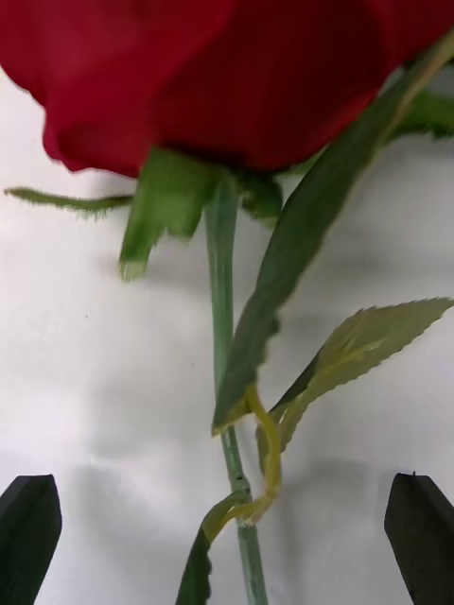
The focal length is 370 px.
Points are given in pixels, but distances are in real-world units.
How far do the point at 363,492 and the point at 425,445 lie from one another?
0.078 ft

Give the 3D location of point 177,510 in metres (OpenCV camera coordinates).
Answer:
(-0.016, 0.069, 0.122)

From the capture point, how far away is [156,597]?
0.13 m

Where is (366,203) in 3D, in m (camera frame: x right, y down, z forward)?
(0.041, -0.028, 0.106)

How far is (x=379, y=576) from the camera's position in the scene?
0.387 ft

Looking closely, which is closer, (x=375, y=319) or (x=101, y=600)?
(x=375, y=319)

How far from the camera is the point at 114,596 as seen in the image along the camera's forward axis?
5.06 inches

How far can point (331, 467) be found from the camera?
116 mm

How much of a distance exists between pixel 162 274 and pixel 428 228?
7.9 cm

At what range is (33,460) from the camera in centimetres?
12.6

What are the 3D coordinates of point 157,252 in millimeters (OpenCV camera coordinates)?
(-21, -15, 114)

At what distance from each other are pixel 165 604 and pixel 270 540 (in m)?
0.04

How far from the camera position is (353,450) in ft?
0.38

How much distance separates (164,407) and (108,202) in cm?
6.7

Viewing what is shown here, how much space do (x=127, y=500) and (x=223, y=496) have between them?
0.03 meters

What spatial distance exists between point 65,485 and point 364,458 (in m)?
0.10

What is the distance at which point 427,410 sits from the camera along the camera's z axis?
111 millimetres

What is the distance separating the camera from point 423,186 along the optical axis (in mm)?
104

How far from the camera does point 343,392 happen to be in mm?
113
